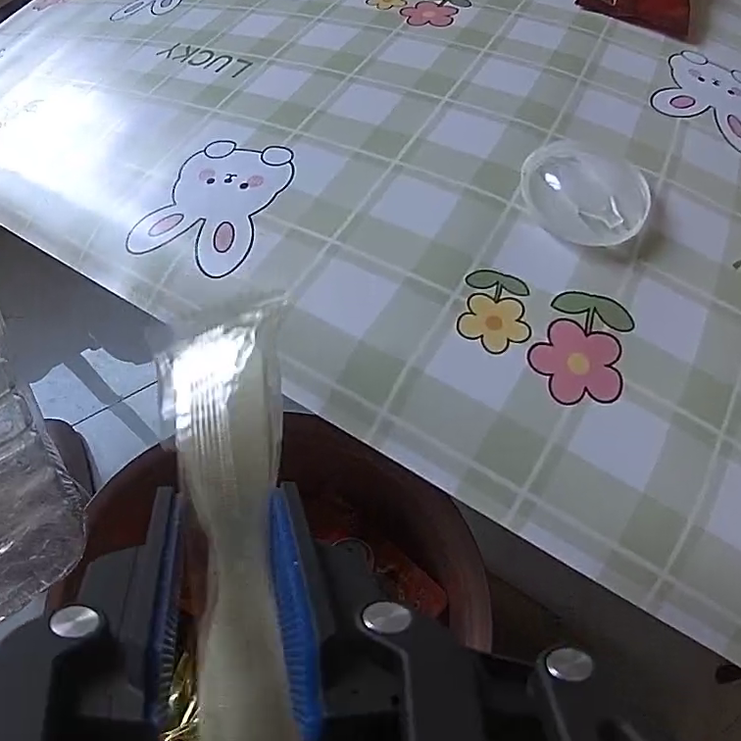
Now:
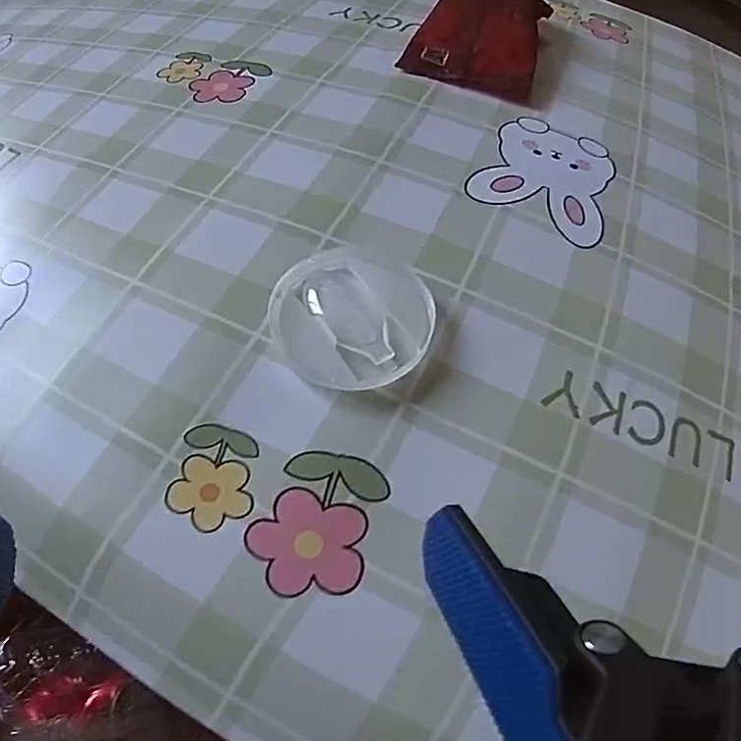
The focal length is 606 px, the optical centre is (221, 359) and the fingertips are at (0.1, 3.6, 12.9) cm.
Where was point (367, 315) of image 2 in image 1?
[597, 191]
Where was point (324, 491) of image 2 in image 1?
[585, 322]
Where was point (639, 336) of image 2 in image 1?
out of view
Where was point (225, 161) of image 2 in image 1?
[451, 72]
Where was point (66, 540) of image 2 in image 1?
[367, 368]
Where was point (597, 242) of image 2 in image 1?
out of view
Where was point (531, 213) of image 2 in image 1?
[704, 125]
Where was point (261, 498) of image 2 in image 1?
[536, 326]
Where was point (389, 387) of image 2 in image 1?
[622, 245]
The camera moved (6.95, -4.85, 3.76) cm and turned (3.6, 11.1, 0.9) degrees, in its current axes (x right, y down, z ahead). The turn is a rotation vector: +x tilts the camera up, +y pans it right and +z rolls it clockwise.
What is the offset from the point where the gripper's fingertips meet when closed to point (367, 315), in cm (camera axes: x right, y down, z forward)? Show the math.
Same point in image 1: (597, 191)
Lens distortion: too large to triangulate
Depth: about 23.7 cm
Right of the camera: about 5.9 cm
Down from the camera: about -1.8 cm
Offset = (right, down, depth) - fingertips = (5.9, -1.8, 23.7) - (0.1, 3.6, 12.9) = (5.8, -5.4, 10.8) cm
Would the fingertips close on that exact spot? no
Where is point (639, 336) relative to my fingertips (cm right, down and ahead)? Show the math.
Same point in image 1: out of view, so can't triangulate
Depth: about 21.4 cm
Right of the camera: about 17.9 cm
Down from the camera: about -1.0 cm
Offset = (right, down, depth) - fingertips = (17.9, -1.0, 21.4) - (0.1, 3.6, 12.9) = (17.8, -4.6, 8.5) cm
Would the fingertips close on that exact spot? no
